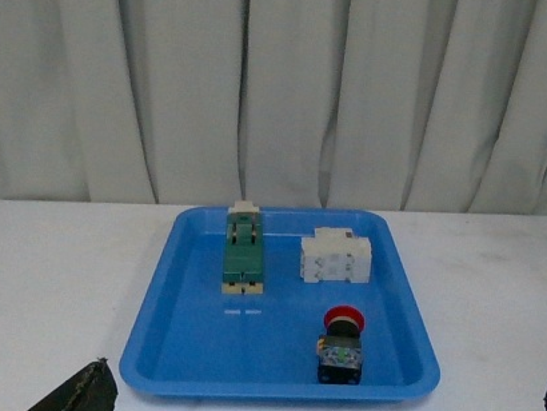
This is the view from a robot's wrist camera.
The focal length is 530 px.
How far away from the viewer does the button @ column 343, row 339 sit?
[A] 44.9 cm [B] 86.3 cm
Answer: A
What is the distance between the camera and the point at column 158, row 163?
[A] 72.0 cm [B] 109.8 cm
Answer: A
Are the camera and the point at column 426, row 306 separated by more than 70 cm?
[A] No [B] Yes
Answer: A
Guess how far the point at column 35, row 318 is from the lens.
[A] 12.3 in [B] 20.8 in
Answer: B
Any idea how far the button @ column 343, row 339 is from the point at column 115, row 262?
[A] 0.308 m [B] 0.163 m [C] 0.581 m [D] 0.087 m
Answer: A
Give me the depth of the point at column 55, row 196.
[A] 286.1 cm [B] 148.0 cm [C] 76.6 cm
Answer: C
